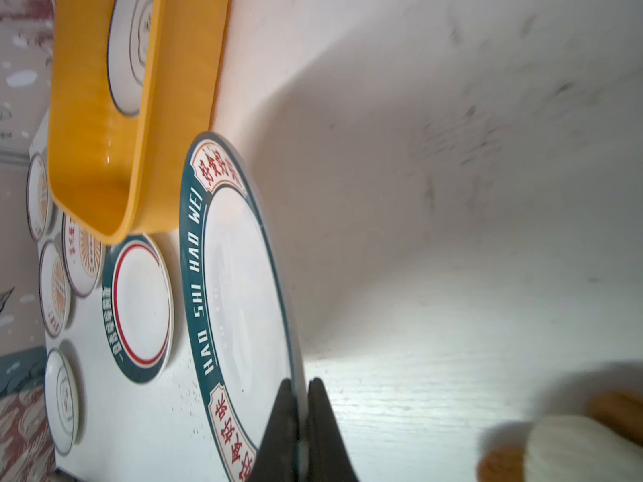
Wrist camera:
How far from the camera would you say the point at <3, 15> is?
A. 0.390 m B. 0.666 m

A

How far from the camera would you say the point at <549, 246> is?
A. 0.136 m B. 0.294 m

A

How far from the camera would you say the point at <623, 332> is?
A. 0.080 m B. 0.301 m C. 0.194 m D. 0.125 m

D

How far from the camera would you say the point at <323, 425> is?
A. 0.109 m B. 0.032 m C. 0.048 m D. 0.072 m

D

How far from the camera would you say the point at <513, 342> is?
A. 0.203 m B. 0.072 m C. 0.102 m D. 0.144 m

D

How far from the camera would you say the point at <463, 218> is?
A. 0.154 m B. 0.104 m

A

